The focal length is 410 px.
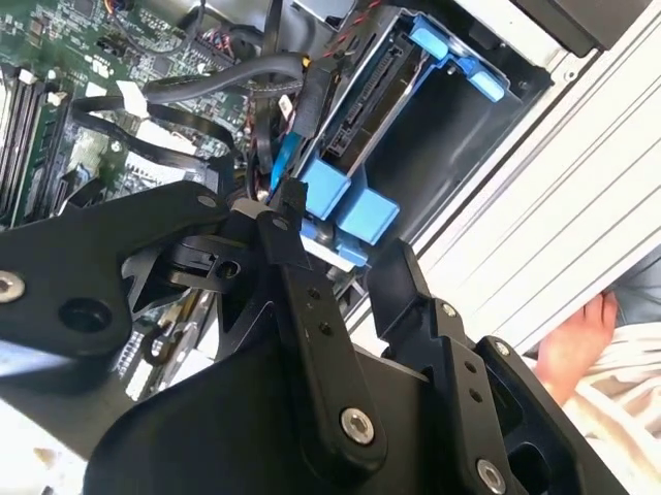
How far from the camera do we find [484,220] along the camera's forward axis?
0.389 m

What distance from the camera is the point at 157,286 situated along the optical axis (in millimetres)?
97

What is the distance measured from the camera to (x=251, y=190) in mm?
265

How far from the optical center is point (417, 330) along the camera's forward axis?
116 mm

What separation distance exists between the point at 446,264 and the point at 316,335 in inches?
14.18

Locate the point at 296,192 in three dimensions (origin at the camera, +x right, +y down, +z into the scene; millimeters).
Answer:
(-11, -19, 140)

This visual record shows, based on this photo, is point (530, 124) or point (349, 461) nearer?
point (349, 461)

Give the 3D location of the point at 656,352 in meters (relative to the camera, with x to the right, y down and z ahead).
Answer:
(0.503, 0.163, 0.622)

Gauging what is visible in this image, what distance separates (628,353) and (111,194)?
74.5cm

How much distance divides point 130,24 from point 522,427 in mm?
329

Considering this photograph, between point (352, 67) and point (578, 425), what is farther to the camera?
point (578, 425)

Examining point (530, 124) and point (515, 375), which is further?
point (530, 124)

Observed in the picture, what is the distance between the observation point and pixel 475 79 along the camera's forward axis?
0.559 feet

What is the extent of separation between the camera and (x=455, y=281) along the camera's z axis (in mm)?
428

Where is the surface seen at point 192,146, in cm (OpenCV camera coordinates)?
(-10.9, -8.0, 32.4)

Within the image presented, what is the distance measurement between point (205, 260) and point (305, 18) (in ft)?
0.834

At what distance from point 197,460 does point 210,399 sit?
0.010 meters

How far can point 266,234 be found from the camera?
10.6cm

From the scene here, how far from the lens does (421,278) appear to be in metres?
0.133

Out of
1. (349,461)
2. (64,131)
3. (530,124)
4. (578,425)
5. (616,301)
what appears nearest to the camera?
(349,461)

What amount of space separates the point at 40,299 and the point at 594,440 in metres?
0.724

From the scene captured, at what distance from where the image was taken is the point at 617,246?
16.01 inches

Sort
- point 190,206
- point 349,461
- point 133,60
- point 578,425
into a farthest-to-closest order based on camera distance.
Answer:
point 578,425 > point 133,60 > point 190,206 > point 349,461
